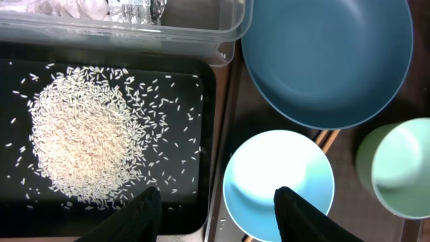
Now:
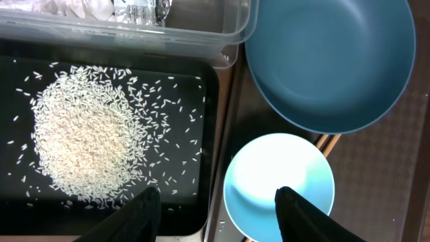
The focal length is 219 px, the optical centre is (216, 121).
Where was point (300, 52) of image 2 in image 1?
[297, 48]
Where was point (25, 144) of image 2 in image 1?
[24, 147]
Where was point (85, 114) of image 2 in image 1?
[83, 115]
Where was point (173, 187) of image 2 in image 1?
[172, 186]
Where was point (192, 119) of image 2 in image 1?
[190, 118]
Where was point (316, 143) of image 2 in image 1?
[315, 139]
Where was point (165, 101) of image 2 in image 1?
[163, 100]
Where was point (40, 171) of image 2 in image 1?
[39, 173]
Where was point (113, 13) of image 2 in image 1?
[108, 13]
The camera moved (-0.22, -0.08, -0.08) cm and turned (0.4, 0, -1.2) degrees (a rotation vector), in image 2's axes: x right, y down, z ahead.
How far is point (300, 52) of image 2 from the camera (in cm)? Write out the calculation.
In image 1: (297, 48)
Lens distortion: small
Without the rotation = (297, 48) rotated by (-0.4, 0, 1.2) degrees = (298, 51)
Shift in x = 298 − 300 = -2 px, too small to triangulate
Depth ≈ 28.3 cm
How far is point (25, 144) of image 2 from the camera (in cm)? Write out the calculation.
In image 1: (24, 147)
Lens distortion: small
Without the rotation = (24, 147) rotated by (-0.4, 0, 1.2) degrees = (23, 145)
Shift in x = 23 − 25 = -2 px, too small to triangulate
Depth ≈ 24.4 cm
